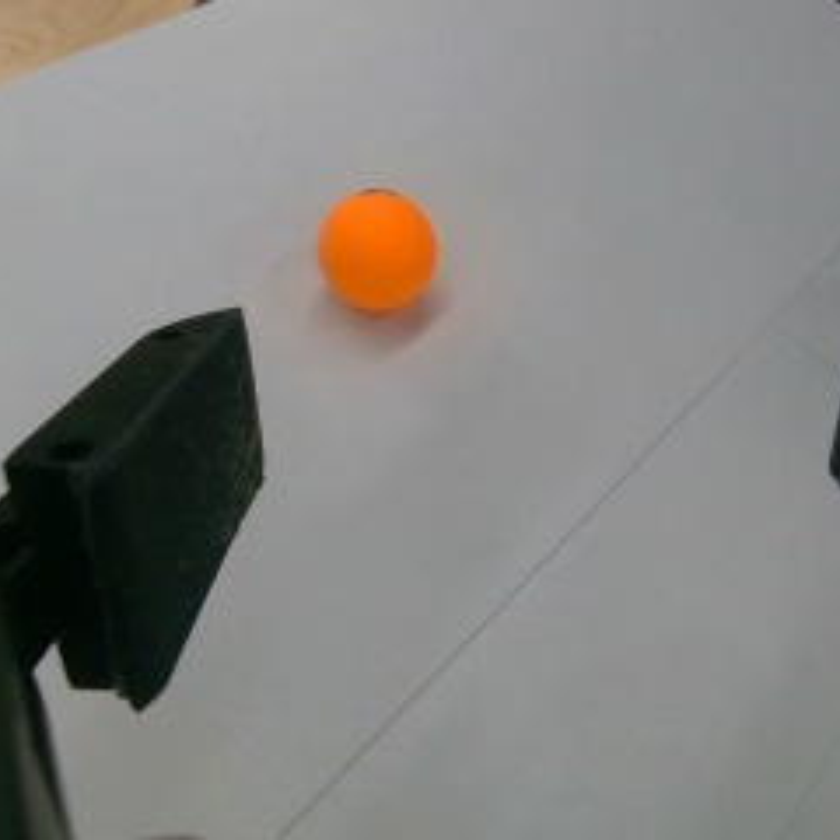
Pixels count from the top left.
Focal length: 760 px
Work out how far the orange ball at pixel [379, 246] is from the camera's viewpoint. Give it in inches. Roughly is fine.
10
Is the orange ball at pixel [379, 246]'s width under 3 inches? Reply YES or NO.
YES.
